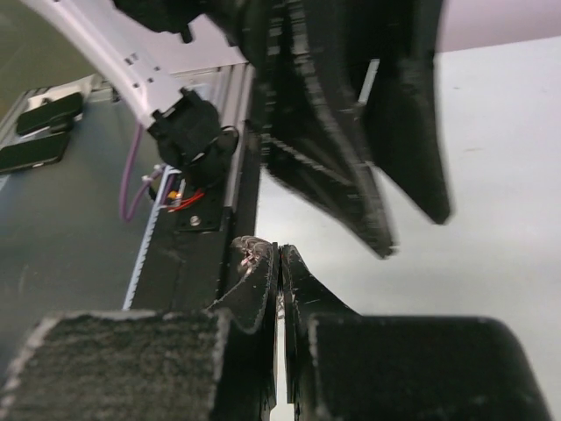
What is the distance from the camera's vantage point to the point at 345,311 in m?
0.08

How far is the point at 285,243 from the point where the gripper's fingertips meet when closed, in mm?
319

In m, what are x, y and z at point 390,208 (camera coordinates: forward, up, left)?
(0.470, 0.006, -0.145)

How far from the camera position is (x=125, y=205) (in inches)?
21.80

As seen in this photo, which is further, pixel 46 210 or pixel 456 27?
pixel 456 27

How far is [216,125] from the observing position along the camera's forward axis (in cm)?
46.3

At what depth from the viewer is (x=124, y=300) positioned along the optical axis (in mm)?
458

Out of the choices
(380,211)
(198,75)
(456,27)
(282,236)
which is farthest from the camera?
(198,75)

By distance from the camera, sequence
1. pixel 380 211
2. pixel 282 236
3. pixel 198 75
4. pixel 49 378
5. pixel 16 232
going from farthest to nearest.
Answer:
pixel 198 75, pixel 16 232, pixel 282 236, pixel 380 211, pixel 49 378

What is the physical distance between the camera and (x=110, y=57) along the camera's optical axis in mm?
390

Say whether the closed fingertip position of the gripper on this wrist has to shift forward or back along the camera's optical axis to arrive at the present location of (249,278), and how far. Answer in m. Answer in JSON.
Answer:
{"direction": "back", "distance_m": 0.046}

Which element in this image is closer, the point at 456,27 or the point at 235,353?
the point at 235,353

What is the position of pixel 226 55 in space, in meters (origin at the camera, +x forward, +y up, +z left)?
(0.712, 0.327, 0.121)

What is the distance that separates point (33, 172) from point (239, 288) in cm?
74.0

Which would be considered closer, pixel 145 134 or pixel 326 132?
pixel 326 132

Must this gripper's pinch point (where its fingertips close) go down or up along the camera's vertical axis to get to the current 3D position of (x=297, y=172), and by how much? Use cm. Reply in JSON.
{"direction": "up", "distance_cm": 3.9}

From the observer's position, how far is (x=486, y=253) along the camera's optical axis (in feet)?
1.35

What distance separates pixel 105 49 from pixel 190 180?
19.9 cm

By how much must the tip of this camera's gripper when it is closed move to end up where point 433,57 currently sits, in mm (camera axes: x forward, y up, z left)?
(19, 94, -75)

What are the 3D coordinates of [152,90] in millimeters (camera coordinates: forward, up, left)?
(413, 147, 161)

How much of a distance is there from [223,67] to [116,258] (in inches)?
18.00

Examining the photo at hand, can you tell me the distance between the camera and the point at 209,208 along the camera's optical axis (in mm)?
512

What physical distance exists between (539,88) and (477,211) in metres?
0.27

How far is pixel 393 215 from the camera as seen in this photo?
18.23 inches

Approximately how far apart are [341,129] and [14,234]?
646 millimetres

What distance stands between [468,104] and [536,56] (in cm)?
16.8

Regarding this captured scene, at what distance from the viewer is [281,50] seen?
0.15 m
